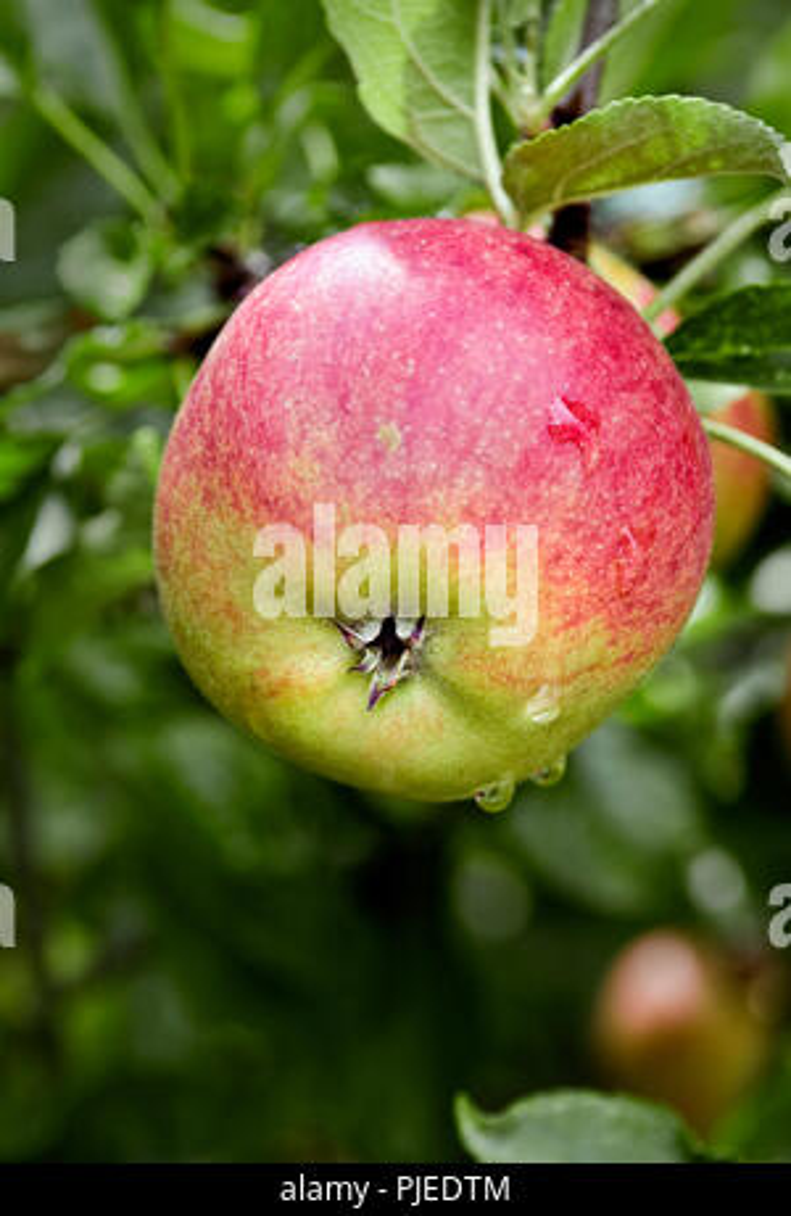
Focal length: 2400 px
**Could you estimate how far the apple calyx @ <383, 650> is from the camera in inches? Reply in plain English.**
13.0 in, roughly.

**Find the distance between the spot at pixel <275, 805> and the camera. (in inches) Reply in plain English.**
Approximately 23.8 in.

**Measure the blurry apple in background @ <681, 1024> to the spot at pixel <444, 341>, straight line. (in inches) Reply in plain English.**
Around 15.2 in.

